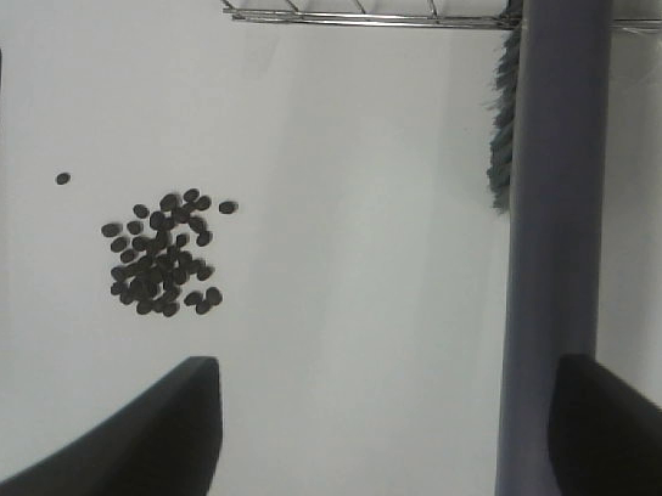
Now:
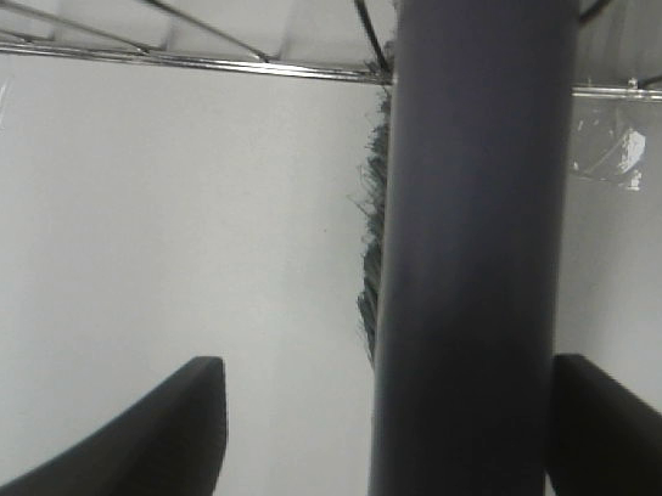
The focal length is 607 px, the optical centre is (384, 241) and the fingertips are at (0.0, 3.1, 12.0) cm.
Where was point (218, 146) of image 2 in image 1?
[399, 76]
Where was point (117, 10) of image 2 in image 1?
out of view
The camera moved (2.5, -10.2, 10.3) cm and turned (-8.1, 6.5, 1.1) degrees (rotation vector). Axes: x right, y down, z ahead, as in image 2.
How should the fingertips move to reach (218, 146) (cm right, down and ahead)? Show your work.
Same point in image 1: (399, 76)
Lens distortion: small
Corrected for the turn = (399, 76) rotated by (8.1, -6.5, -1.1) degrees = (325, -21)
Shift in y = -21 - 146 = -167 px
Pixels from centre = -21 - 241 = -262 px
Depth = (focal length * move down - pixels from centre * move ahead) / shift = (607 * (-10.2) - (-262) * 10.3) / (-167) = (-6191.4 - (-2698.6)) / (-167) = -3492.8 / (-167) = 20.9 cm
Right of the camera = (x - centre x) * depth / focal length = (218 - 384) * 20.9 / 607 = -5.7 cm
Down from the camera = (y - centre y) * depth / focal length = (146 - 241) * 20.9 / 607 = -3.3 cm
Offset = (right, down, depth) - fingertips = (-5.7, -3.3, 20.9) - (0.0, 3.1, 12.0) = (-5.7, -6.4, 8.9) cm
Between the fingers? no
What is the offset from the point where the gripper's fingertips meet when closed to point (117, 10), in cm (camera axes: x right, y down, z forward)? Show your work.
Same point in image 1: out of view, so can't triangulate
Depth by eye ≈ 19.7 cm
Right of the camera = (x - centre x) * depth / focal length = (117 - 384) * 19.7 / 607 = -8.7 cm
Down from the camera = (y - centre y) * depth / focal length = (10 - 241) * 19.7 / 607 = -7.5 cm
Offset = (right, down, depth) - fingertips = (-8.7, -7.5, 19.7) - (0.0, 3.1, 12.0) = (-8.7, -10.6, 7.7) cm
Between the fingers? no
